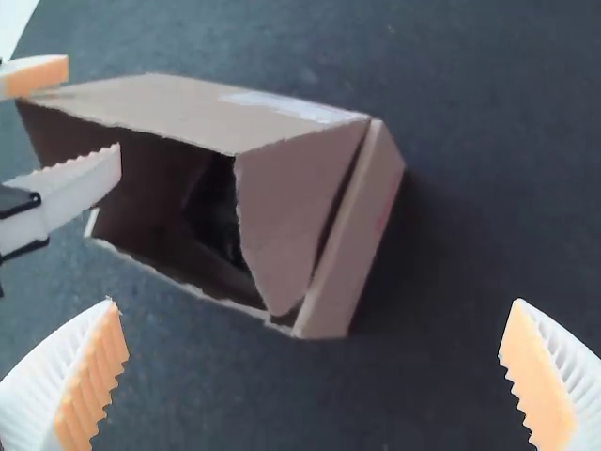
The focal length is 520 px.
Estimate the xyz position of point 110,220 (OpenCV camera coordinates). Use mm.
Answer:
(-138, -12, 339)

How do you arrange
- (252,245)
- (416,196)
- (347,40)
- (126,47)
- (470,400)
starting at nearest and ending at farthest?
(252,245)
(470,400)
(416,196)
(347,40)
(126,47)

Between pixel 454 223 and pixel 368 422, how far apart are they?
0.487 feet

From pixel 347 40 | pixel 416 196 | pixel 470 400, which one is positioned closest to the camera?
pixel 470 400

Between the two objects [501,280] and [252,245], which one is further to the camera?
[501,280]

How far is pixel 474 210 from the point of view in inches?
13.31

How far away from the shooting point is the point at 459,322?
0.327m

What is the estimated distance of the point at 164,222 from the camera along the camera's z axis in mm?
393

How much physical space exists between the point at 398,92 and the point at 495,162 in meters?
0.091

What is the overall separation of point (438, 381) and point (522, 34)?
27.2 cm

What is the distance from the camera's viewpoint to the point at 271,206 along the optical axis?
22.1 cm

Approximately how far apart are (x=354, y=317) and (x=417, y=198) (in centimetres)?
9.3

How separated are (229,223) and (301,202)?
0.478 feet

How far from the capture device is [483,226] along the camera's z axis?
1.095 ft

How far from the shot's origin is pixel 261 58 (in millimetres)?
421

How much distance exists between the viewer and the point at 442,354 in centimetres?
32.6

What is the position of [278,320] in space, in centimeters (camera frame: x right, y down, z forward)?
(-1.6, 4.5, 27.5)

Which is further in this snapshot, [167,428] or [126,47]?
[126,47]

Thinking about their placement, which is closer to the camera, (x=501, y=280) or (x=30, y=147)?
(x=501, y=280)

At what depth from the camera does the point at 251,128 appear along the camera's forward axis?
0.748 ft

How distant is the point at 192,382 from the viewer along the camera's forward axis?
0.382 m

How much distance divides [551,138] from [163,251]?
11.99 inches

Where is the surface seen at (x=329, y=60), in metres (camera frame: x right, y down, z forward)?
(0.017, -0.143, 0.399)
